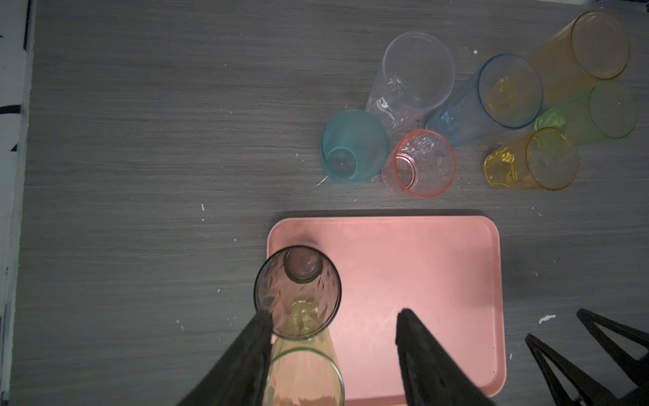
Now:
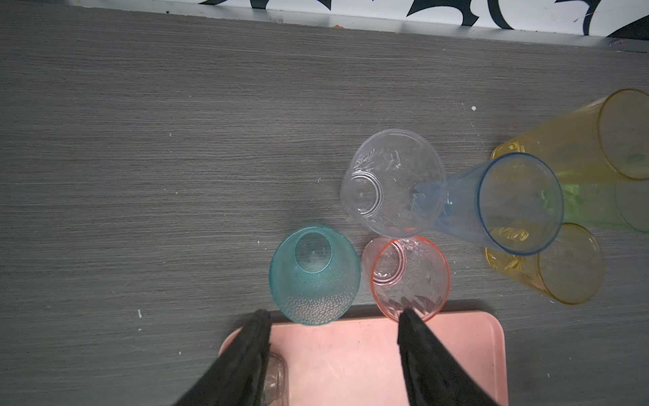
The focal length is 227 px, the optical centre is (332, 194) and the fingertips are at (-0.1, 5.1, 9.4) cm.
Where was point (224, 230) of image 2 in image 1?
[269, 144]
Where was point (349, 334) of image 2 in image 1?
[370, 231]
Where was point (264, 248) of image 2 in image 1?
[302, 160]
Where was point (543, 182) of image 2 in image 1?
[528, 77]
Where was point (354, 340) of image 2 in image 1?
[375, 236]
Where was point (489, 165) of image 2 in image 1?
[486, 63]
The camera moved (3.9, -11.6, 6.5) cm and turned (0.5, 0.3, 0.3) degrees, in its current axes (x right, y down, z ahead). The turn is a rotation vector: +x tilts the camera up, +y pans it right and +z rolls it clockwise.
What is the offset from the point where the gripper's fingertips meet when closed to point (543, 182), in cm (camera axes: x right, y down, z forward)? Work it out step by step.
In image 1: (528, 77)
Lens distortion: small, but non-square pixels can throw off triangulation
Depth ≈ 20.1 cm
Right of the camera = (x - centre x) · depth / focal length = (543 - 332) · 20.1 / 227 = 18.7 cm
Down from the camera = (y - centre y) · depth / focal length = (182 - 194) · 20.1 / 227 = -1.1 cm
From the fingertips = (right, down, depth) - fingertips = (18.7, -1.1, 20.1) - (-0.1, 5.1, 9.4) = (18.8, -6.2, 10.7) cm
Between the fingers? no
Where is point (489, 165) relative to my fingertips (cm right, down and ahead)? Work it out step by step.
In image 1: (486, 63)
Lens distortion: small, but non-square pixels can throw off triangulation
Depth ≈ 19.6 cm
Right of the camera ≈ 13.6 cm
Down from the camera ≈ -2.3 cm
From the fingertips = (right, down, depth) - fingertips = (13.6, -2.3, 19.6) - (-0.1, 5.1, 9.4) = (13.7, -7.4, 10.2) cm
Between the fingers? no
